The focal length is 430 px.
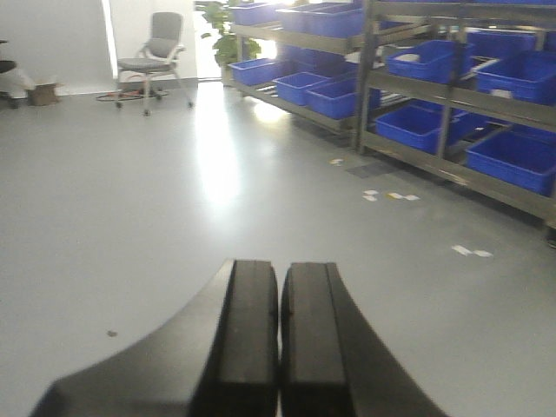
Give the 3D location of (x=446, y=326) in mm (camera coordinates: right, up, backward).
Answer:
(600, -466, -1463)

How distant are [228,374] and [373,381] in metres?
0.03

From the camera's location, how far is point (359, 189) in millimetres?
2469

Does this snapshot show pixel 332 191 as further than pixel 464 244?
Yes

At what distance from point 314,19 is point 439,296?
215.6 centimetres

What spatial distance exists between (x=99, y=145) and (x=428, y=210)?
2.29 metres

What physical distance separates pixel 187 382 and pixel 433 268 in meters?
1.86

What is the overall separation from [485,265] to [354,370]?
194.8 centimetres

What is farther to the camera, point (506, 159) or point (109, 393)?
point (506, 159)

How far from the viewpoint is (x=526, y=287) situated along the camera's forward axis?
165.3cm

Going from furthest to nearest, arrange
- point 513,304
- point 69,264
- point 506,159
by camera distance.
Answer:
point 506,159 > point 69,264 > point 513,304

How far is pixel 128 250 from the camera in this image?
1.86 meters

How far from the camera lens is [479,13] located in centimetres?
205.9

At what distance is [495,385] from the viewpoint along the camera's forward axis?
48.92 inches

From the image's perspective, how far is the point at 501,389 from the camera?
1.23 m

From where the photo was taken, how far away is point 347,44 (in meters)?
2.83

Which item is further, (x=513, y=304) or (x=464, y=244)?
(x=464, y=244)

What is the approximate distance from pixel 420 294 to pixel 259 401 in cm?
167.6

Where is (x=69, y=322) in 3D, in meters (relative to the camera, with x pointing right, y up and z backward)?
(-0.672, -0.451, -1.452)

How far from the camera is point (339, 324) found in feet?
0.29

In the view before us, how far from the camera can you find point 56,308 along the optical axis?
1511mm

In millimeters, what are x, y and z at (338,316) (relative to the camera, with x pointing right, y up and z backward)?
(14, -27, -90)

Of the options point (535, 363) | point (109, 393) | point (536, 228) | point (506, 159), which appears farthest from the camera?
point (506, 159)
